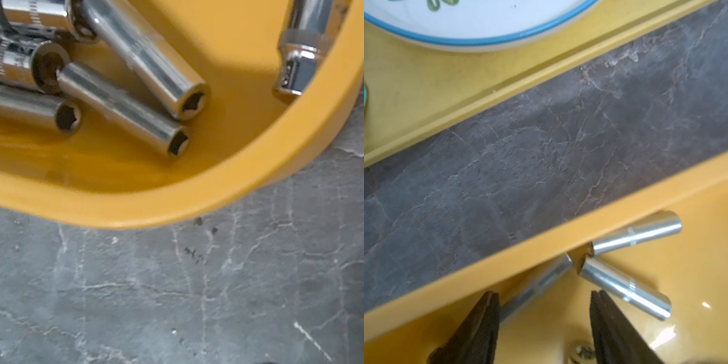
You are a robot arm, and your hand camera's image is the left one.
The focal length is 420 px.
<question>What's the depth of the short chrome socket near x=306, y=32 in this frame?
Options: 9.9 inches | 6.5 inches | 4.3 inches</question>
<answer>4.3 inches</answer>
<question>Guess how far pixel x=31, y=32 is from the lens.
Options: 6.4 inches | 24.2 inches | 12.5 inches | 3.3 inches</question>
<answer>6.4 inches</answer>
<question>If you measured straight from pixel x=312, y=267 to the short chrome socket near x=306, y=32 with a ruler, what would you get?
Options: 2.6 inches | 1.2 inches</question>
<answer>2.6 inches</answer>
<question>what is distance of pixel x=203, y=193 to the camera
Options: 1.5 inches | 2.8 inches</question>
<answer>2.8 inches</answer>
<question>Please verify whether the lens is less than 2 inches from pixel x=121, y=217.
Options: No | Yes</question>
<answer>No</answer>
